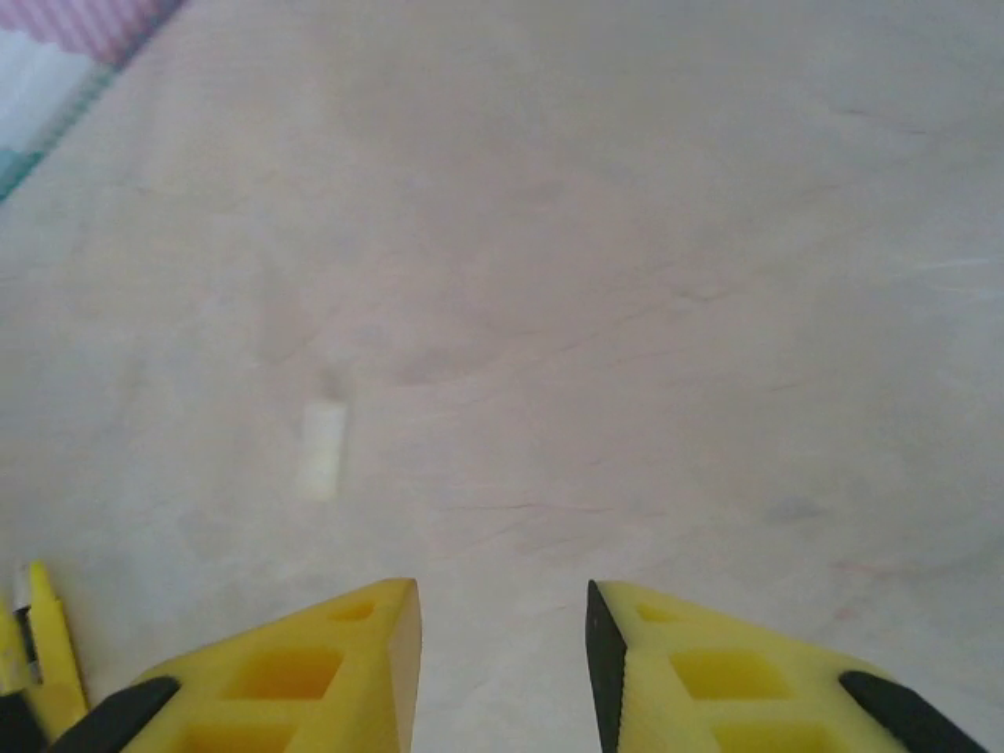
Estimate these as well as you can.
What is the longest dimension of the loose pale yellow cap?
roughly 1.6 inches
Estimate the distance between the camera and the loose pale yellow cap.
roughly 9.4 inches
